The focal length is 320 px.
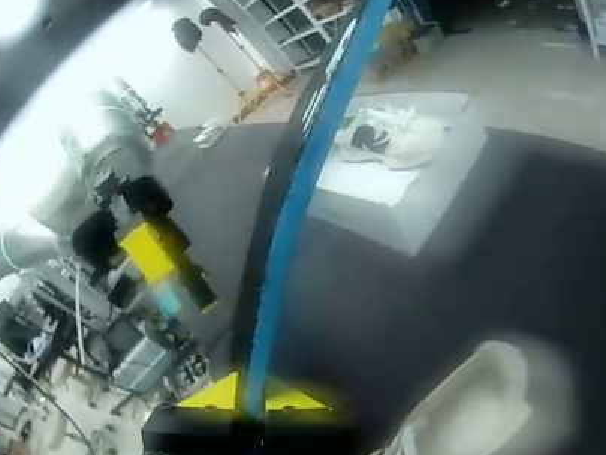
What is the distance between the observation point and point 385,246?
494 millimetres

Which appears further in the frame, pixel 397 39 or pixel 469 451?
pixel 397 39

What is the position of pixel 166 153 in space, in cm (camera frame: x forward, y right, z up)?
(261.0, -120.0, 69.3)

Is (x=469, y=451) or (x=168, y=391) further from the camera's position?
(x=168, y=391)

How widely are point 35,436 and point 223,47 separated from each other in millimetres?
6145

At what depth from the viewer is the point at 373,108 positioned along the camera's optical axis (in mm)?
617

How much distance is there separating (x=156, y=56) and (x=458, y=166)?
4.511 meters

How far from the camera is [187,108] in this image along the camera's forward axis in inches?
162.01

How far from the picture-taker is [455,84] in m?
2.132

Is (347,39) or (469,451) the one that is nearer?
(347,39)

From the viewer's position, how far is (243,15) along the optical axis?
4.038 metres

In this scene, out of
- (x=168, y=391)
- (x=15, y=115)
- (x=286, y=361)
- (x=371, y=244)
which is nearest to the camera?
(x=286, y=361)

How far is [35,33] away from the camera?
247.5cm

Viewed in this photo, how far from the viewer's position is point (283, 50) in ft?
14.694

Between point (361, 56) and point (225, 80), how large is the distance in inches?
190.82

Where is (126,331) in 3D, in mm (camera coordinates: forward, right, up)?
(1634, -1066, -625)

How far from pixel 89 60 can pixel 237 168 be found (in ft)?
12.547

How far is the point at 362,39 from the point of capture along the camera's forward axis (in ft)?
0.253

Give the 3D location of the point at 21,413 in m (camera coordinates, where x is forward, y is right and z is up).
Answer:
(2.761, -4.287, -2.839)

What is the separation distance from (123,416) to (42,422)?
235.4cm

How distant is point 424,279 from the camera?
41.3 cm

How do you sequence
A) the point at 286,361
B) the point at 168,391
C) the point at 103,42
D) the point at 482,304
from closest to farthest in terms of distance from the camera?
the point at 482,304 → the point at 286,361 → the point at 168,391 → the point at 103,42

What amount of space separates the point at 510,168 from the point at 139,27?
4737 millimetres
